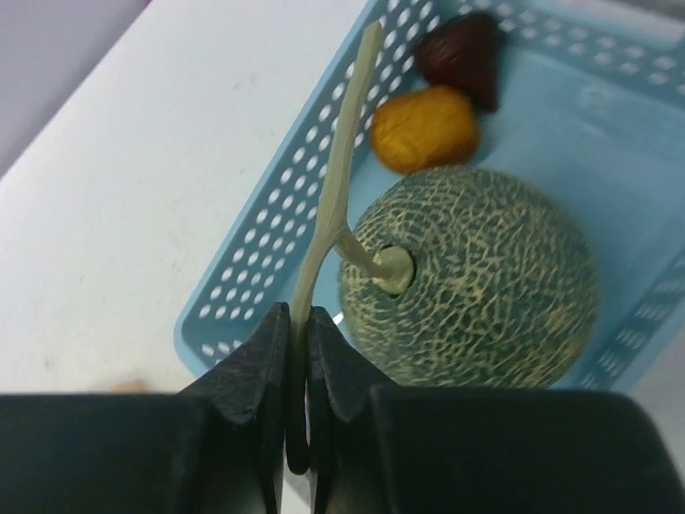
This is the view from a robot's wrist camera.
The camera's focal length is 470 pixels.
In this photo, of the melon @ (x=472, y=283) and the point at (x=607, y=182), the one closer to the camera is the melon @ (x=472, y=283).
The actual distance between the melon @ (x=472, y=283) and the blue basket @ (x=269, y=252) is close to 16.5 centimetres.
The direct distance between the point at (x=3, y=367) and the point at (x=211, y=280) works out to 40.3 centimetres.
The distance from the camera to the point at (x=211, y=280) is 28.9 centimetres.
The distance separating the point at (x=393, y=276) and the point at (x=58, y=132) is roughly 50.4 centimetres.
